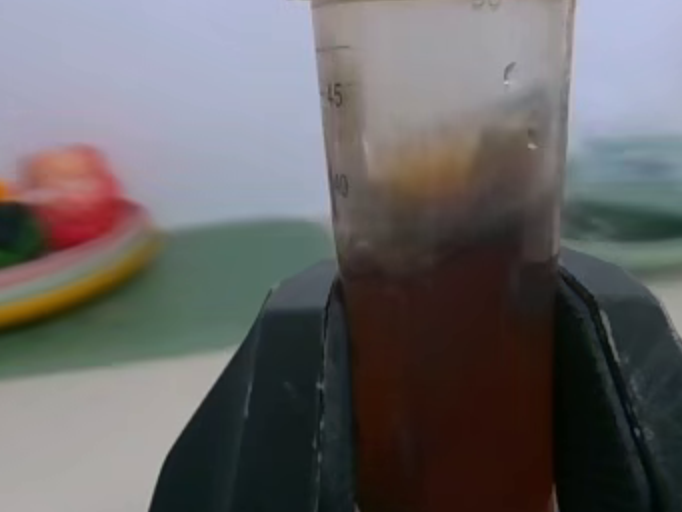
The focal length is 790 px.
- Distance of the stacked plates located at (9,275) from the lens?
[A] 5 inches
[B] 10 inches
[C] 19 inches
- [C]
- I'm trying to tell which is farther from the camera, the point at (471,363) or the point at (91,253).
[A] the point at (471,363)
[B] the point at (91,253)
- [B]
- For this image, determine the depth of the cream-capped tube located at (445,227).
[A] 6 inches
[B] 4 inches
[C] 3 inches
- [C]
